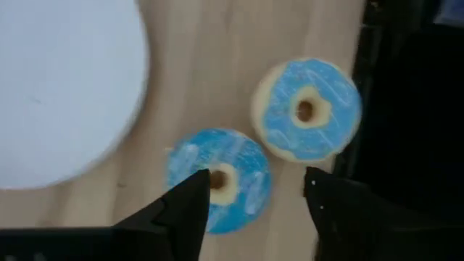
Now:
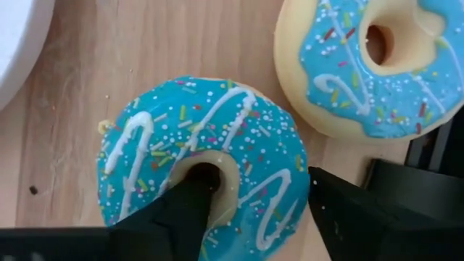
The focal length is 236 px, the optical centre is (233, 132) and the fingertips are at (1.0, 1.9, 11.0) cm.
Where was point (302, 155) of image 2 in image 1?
[266, 164]
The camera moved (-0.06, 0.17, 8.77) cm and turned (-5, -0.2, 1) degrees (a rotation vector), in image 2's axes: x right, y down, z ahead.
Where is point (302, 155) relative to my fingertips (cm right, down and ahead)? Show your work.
Same point in image 1: (266, 164)
Lens distortion: small
With the camera's turn undone = (266, 164) rotated by (5, 0.2, -1) degrees = (267, 143)
Parallax in x = 267 - 302 = -35 px
Pixels from centre = 267 - 233 = 34 px
Depth = (focal length * move right - pixels from centre * move ahead) / parallax = (236 * (-0.06) - 34 * 8.77) / (-35) = (-14.16 - 298.18) / (-35) = -312.34 / (-35) = 8.9 cm
Right of the camera = (x - centre x) * depth / focal length = (302 - 233) * 8.9 / 236 = 2.6 cm
Down from the camera = (y - centre y) * depth / focal length = (155 - 132) * 8.9 / 236 = 0.9 cm
Offset = (right, down, depth) - fingertips = (2.6, 0.9, 8.9) - (1.0, 1.9, 11.0) = (1.6, -1.0, -2.1) cm
Between the fingers? maybe
